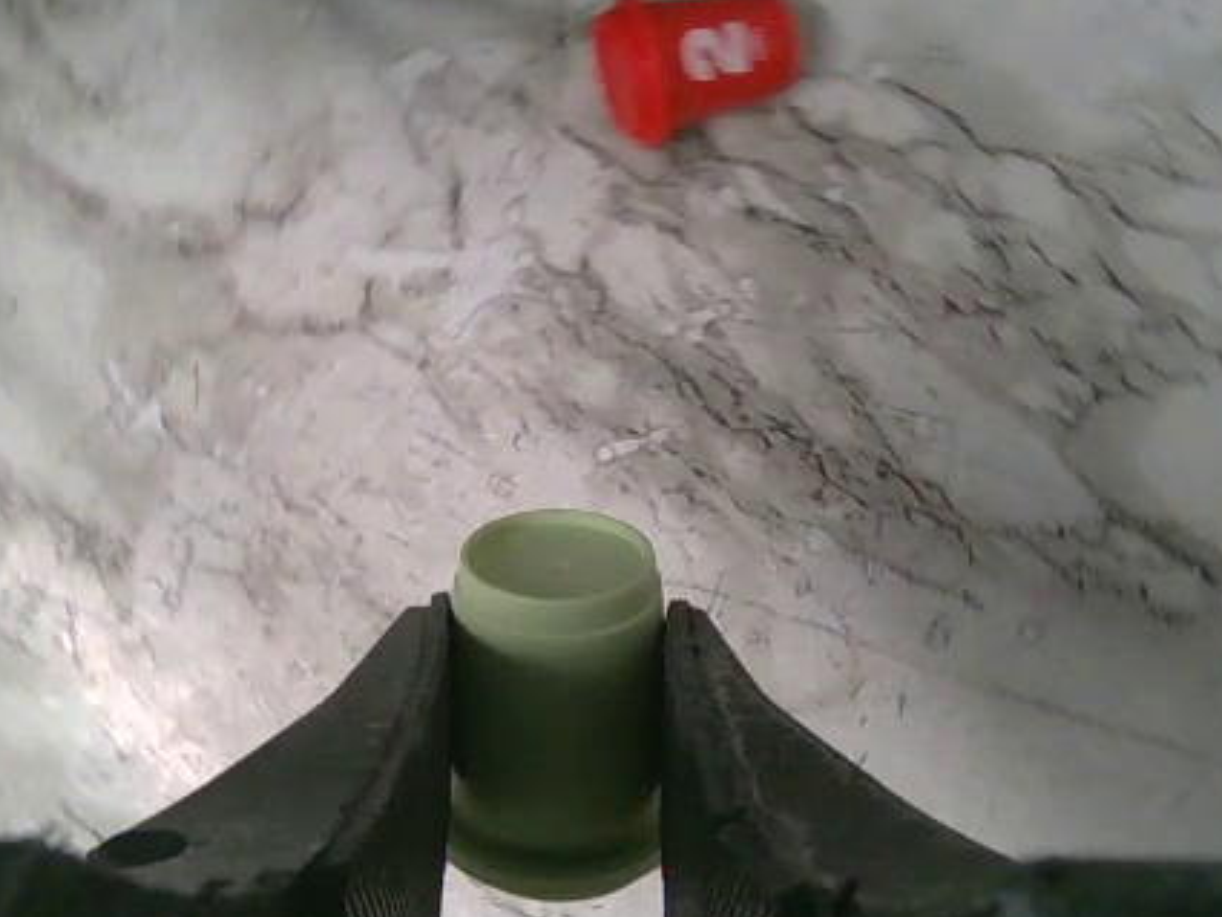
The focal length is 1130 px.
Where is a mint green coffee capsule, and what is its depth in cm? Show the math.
Location: (559, 596)
Endpoints: (554, 898), (558, 513)
Size in the image = √((558 - 554)² + (898 - 513)²) = 385 px
Real size ≈ 4.6 cm
Depth = focal length × real size / size in the image = 1130 × 4.6 / 385 = 13.5 cm
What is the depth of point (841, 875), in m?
0.067
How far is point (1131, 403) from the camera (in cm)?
27.5
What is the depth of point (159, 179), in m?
0.300
